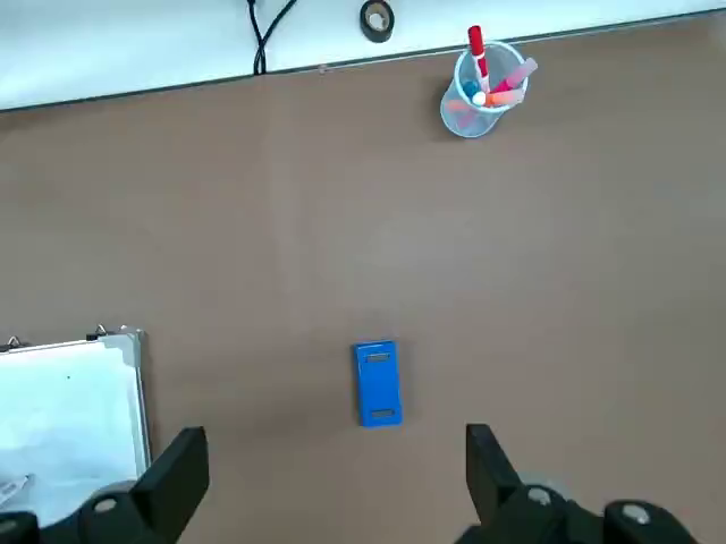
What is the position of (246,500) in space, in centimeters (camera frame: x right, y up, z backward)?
(-15.9, -30.7, -59.1)

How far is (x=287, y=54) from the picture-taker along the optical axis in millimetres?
621

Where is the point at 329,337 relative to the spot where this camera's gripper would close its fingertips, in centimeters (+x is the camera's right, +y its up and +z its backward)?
(-3.9, -3.2, -44.7)

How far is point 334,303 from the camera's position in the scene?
1.985 feet

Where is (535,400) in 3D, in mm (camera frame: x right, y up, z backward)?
(236, -175, -602)

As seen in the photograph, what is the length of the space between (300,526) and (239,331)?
276mm

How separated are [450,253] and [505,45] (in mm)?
268

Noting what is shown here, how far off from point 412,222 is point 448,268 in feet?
0.264

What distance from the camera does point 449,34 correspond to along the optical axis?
626 mm

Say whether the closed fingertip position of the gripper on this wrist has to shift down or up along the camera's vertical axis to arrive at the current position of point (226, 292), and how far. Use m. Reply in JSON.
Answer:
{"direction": "up", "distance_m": 0.028}

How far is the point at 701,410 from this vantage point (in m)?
0.605

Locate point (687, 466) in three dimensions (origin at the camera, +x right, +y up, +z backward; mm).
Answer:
(445, -265, -600)

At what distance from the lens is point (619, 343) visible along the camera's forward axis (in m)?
0.608

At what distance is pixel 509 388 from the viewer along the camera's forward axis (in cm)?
60.3

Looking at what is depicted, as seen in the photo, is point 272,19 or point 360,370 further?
point 272,19

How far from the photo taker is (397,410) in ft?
1.872

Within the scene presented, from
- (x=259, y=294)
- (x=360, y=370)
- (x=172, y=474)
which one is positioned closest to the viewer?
(x=172, y=474)

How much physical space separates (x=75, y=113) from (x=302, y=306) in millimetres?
420

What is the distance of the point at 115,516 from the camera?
0.093 metres

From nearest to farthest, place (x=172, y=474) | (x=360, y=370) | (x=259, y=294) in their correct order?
(x=172, y=474) < (x=360, y=370) < (x=259, y=294)

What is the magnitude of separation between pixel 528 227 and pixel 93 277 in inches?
23.91

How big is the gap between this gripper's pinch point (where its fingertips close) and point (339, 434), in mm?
471

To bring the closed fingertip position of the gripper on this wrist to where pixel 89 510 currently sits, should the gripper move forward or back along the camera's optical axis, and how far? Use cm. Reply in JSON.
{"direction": "back", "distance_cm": 6.1}

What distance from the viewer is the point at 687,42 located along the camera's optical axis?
62.9 centimetres

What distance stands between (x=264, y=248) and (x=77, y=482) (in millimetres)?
399

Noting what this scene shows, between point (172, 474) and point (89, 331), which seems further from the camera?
point (89, 331)

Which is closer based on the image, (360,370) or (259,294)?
(360,370)
